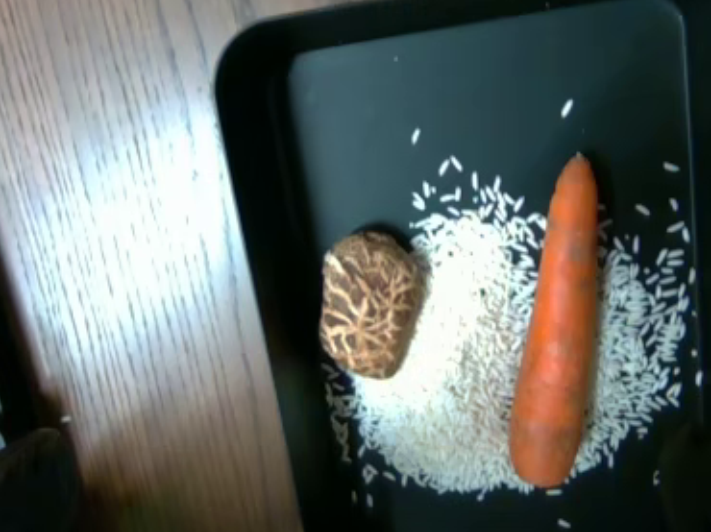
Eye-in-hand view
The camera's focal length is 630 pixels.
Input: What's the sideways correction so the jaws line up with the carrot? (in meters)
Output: The lateral move that lines the hand up with the carrot is 0.076 meters right.
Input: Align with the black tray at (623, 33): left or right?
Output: To grasp the black tray, the jaws have to slide right.
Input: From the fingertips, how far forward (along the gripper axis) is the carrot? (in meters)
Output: The fingertips would come level with the carrot after a forward move of 0.131 meters.
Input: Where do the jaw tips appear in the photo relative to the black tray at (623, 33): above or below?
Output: The jaw tips appear below the black tray at (623, 33) in the photo.
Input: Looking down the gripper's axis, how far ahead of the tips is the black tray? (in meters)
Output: For the fingertips to be even with the black tray, the arm must advance 0.177 meters.
